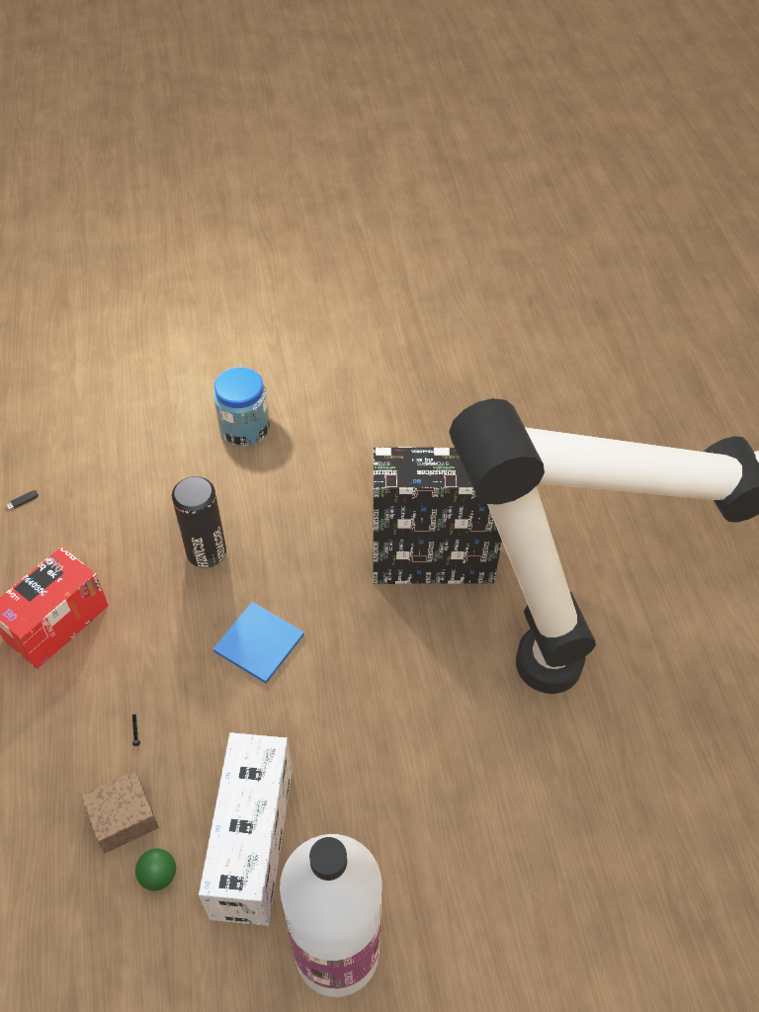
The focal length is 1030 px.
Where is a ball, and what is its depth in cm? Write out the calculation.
Position in the image: (155, 869)
Opposite edges: (155, 848), (155, 889)
Size in pixels = 889 - 848 = 41 px
True size ≈ 4.2 cm
Depth = focal length · true size / size in pixels = 1030 · 4.2 / 41 = 105.5 cm
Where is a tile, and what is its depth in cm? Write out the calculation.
Position in the image: (258, 642)
Opposite edges: (233, 626), (285, 658)
Size in pixels = √((285 - 233)² + (658 - 626)²) = 61 px
True size ≈ 8.0 cm
Depth = focal length · true size / size in pixels = 1030 · 8.0 / 61 = 135.1 cm
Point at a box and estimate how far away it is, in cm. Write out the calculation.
Position in the image: (49, 607)
Opposite edges: (7, 643), (90, 569)
Size in pixels = √((90 - 7)² + (643 - 569)²) = 111 px
True size ≈ 13.2 cm
Depth = focal length · true size / size in pixels = 1030 · 13.2 / 111 = 122.5 cm
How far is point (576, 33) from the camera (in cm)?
214.7
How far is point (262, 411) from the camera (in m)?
1.440
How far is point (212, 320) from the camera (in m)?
1.632
